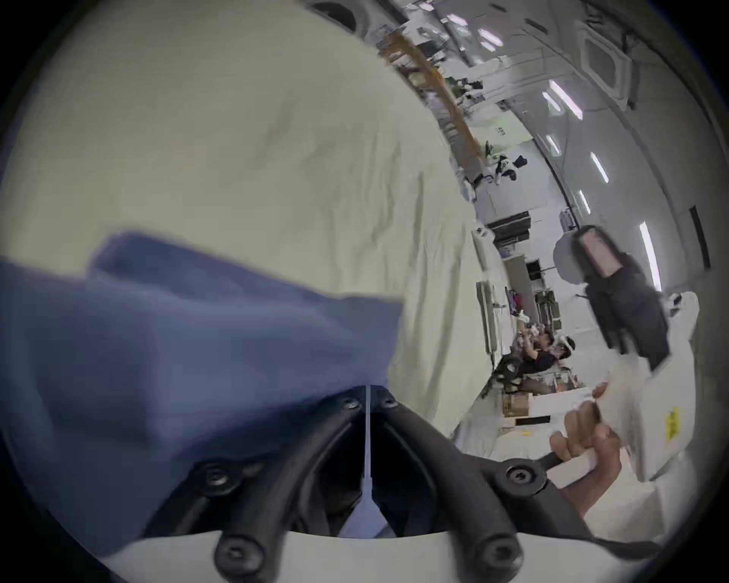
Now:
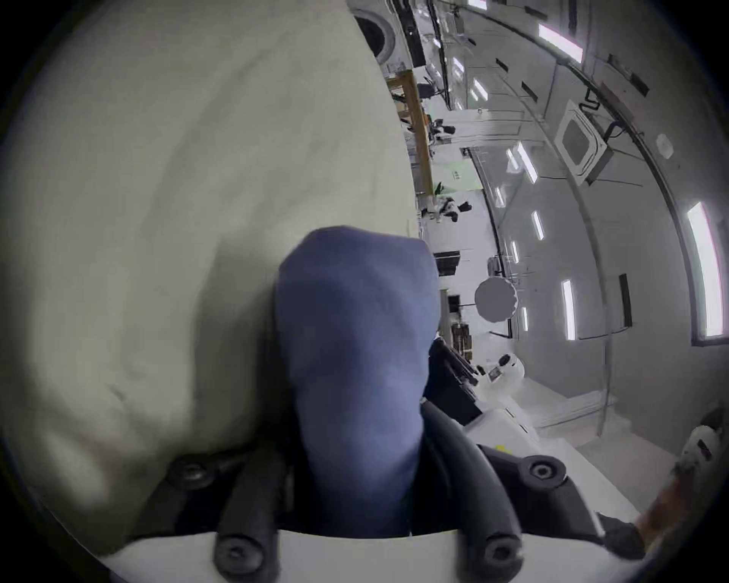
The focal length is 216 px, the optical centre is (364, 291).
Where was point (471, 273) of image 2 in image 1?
[544, 233]
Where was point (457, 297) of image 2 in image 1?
[536, 263]
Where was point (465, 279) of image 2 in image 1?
[540, 241]
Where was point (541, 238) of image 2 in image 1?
[607, 181]
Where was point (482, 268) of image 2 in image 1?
[556, 225]
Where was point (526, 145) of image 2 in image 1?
[558, 82]
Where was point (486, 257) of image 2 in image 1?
[557, 212]
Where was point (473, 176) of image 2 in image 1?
[519, 128]
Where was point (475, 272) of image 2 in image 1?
[549, 232]
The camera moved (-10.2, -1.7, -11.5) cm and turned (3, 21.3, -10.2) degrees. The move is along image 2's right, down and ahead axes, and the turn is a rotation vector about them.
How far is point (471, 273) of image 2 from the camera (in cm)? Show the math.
Match in image 1: (544, 233)
Lens distortion: too large to triangulate
Estimated depth ≈ 540.5 cm
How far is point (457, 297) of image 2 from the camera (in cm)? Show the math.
Match in image 1: (536, 263)
Lens distortion: too large to triangulate
Estimated depth ≈ 553.2 cm
